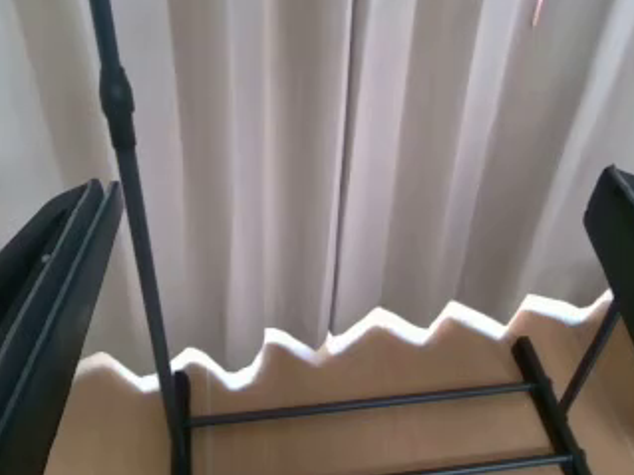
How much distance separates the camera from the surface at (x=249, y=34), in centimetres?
93.5 centimetres
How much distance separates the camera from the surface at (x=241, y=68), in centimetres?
97.0 centimetres
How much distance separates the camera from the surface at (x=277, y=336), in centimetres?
148.0 centimetres
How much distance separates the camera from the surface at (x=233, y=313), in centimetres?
131.4 centimetres
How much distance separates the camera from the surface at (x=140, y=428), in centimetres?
132.9 centimetres
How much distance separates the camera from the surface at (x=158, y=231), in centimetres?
117.5 centimetres
